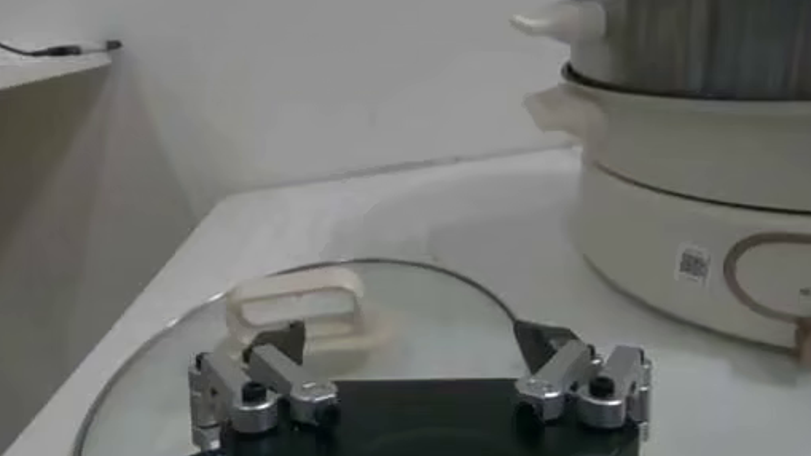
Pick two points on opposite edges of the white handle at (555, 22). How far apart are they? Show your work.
Actual size ≈ 5.8 cm
Edge pixels: (512, 22), (604, 22)
Size in pixels = 604 − 512 = 92 px
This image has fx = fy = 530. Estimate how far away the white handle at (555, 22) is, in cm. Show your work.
Depth = focal length × actual size / size in pixels = 530 × 5.8 / 92 = 33.4 cm
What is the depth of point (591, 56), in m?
0.33
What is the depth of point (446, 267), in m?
0.44
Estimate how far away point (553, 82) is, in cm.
65.6
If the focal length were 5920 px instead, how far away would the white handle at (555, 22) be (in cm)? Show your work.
Depth = focal length × actual size / size in pixels = 5920 × 5.8 / 92 = 373.2 cm
